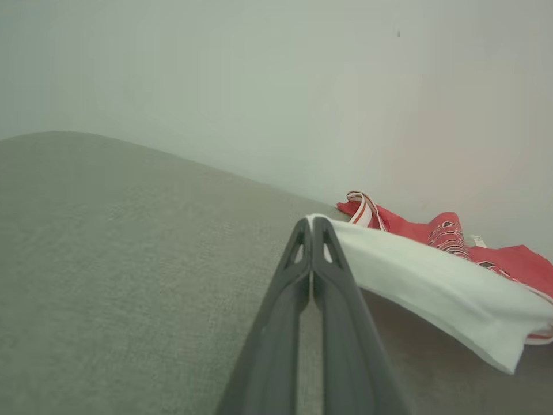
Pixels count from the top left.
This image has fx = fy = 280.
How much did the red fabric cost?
The photo can't show that
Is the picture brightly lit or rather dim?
Rather dim
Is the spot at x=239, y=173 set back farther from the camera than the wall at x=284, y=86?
yes
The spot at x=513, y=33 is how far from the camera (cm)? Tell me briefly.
Somewhere near 39.0 centimeters.
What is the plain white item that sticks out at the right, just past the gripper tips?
A piece of white cloth
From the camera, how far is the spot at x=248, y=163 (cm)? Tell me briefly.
Roughly 53.5 centimeters from the viewpoint.
